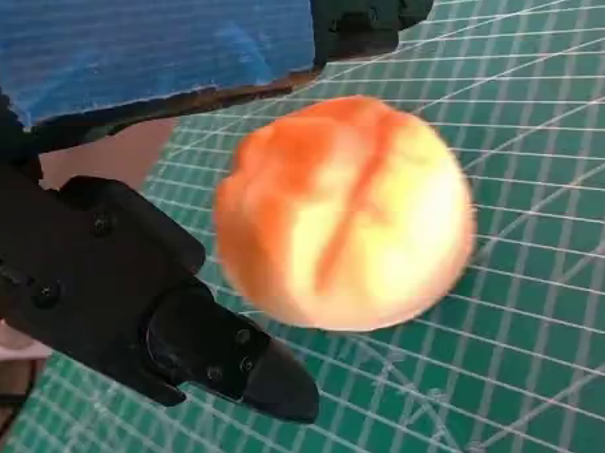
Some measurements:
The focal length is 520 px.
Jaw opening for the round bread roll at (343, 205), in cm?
~7.2 centimetres
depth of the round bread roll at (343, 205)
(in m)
~0.134 metres
